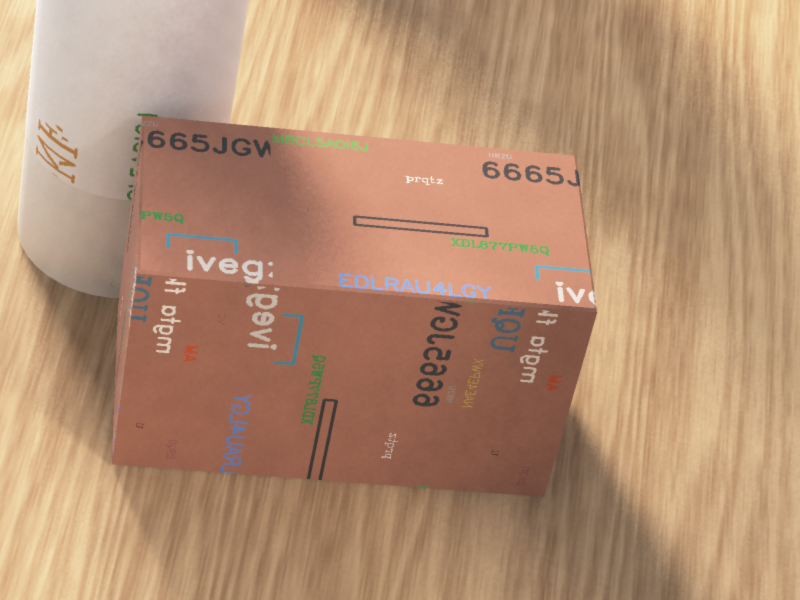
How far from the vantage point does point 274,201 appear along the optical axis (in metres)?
0.781

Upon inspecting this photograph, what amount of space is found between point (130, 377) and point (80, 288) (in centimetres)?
8.0

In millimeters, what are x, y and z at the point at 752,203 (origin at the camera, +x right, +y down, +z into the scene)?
(116, -32, 933)

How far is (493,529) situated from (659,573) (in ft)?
0.161

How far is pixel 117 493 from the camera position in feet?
2.616

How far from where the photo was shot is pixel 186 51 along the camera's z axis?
792 millimetres

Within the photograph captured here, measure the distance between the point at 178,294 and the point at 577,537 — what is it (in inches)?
5.57

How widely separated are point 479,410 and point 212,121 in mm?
116

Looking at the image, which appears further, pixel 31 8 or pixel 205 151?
pixel 31 8

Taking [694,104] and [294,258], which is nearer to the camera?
[294,258]

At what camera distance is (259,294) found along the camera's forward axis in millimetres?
760

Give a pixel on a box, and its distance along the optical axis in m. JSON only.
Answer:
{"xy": [349, 308], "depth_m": 0.765}

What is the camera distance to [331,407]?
0.792m

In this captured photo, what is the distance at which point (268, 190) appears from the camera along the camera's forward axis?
2.571 feet

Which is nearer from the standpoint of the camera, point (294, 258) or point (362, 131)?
point (294, 258)

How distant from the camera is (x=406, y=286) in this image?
2.508ft

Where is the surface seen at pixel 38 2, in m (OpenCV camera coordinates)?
(-0.103, -0.085, 0.806)

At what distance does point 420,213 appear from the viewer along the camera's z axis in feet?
2.582
